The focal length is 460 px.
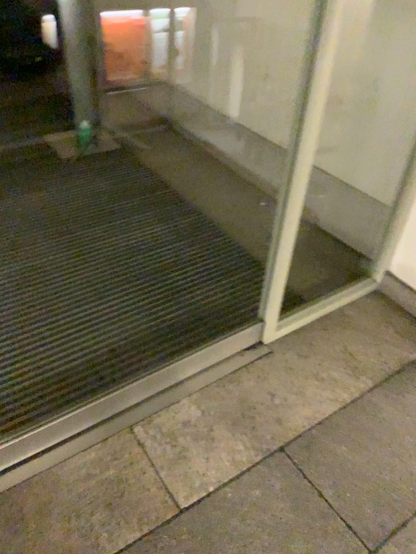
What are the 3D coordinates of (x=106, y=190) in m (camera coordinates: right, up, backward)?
(-0.57, 0.46, -2.62)

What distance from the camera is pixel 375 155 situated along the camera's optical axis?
2.06m

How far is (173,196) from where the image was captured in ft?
8.57

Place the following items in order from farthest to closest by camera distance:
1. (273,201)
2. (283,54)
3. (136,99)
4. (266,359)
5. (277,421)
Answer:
(136,99), (273,201), (283,54), (266,359), (277,421)

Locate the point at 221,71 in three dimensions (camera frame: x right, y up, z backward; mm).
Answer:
(85, 1224, -2846)

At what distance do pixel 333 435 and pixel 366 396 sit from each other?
0.72 feet

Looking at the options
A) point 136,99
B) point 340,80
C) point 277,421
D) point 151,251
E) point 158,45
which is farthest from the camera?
point 136,99

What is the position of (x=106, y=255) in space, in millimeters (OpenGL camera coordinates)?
(-470, 73, -2160)

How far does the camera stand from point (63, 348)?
171 cm

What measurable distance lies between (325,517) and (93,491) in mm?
643

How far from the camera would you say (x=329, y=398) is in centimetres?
159

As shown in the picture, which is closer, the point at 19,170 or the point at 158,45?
the point at 19,170

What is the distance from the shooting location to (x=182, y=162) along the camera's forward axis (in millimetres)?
2938

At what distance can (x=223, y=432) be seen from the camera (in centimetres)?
146

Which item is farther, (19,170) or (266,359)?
(19,170)

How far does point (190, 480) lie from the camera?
1.33 metres

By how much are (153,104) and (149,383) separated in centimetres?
268

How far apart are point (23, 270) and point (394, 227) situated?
1.59 m

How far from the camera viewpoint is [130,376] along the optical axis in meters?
1.55

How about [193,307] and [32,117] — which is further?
[32,117]

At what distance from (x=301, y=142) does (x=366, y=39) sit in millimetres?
957

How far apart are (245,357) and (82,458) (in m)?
0.65

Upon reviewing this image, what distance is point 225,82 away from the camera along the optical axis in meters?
2.84
